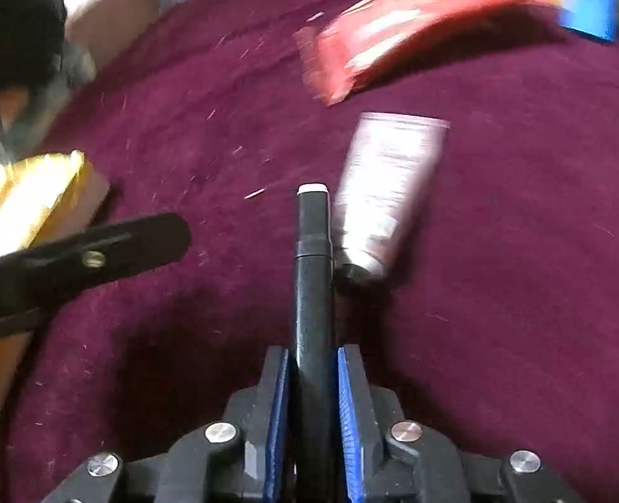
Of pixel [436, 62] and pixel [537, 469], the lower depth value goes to pixel [537, 469].
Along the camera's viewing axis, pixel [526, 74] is 19.1 centimeters out.
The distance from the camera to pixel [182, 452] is 6.8 centimeters.
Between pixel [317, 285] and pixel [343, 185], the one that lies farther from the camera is pixel [343, 185].
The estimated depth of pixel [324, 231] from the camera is 14.3 centimeters.
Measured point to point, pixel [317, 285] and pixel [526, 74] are 18.4 centimeters apart.
